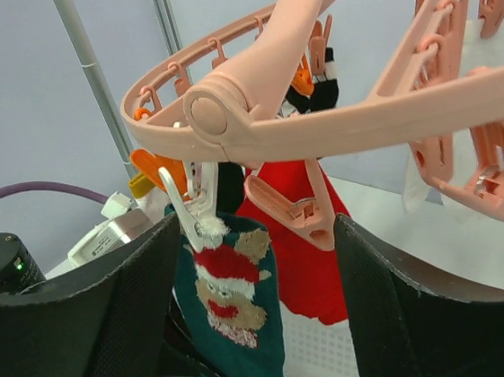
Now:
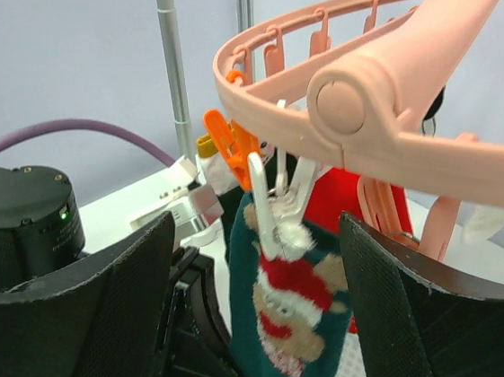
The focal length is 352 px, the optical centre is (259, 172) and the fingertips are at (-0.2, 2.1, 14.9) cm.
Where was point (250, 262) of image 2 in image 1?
[186, 263]
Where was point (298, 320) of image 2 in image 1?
[238, 298]
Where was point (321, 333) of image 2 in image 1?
[258, 303]
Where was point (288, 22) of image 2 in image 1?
[187, 56]
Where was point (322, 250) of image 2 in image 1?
[236, 232]
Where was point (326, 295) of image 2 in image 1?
[252, 268]
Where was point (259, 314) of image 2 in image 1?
[207, 304]
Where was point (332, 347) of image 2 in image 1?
[271, 311]
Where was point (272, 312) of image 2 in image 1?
[216, 297]
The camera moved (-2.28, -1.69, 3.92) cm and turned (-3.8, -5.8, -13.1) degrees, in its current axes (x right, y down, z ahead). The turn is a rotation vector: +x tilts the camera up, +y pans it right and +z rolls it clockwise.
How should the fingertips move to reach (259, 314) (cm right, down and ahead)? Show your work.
In image 1: (207, 304)
Lens distortion: small
Corrected for the turn = (207, 304) rotated by (3.8, 5.8, 13.1) degrees = (219, 266)
Disparity in y = 266 - 314 = -48 px
Pixels from centre = 266 - 172 = 94 px
Depth = (focal length * move down - pixels from centre * move ahead) / disparity = (352 * (-1.69) - 94 * 3.92) / (-48) = (-594.88 - 368.48) / (-48) = -963.36 / (-48) = 20.1 cm
Right of the camera = (x - centre x) * depth / focal length = (259 - 259) * 20.1 / 352 = 0.0 cm
Down from the camera = (y - centre y) * depth / focal length = (314 - 172) * 20.1 / 352 = 8.1 cm
Offset = (right, down, depth) - fingertips = (0.0, 8.1, 20.1) - (-0.2, 2.1, 14.9) = (0.2, 6.0, 5.2) cm
Between the fingers? no
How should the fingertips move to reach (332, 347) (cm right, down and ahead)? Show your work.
In image 1: (271, 311)
Lens distortion: small
Corrected for the turn = (271, 311) rotated by (3.8, 5.8, 13.1) degrees = (277, 288)
Disparity in y = 288 - 347 = -59 px
Pixels from centre = 288 - 172 = 116 px
Depth = (focal length * move down - pixels from centre * move ahead) / disparity = (352 * (-1.69) - 116 * 3.92) / (-59) = (-594.88 - 454.72) / (-59) = -1049.6 / (-59) = 17.8 cm
Right of the camera: about 3.7 cm
Down from the camera: about 9.0 cm
Offset = (right, down, depth) - fingertips = (3.7, 9.0, 17.8) - (-0.2, 2.1, 14.9) = (3.9, 6.9, 2.9) cm
Between the fingers? no
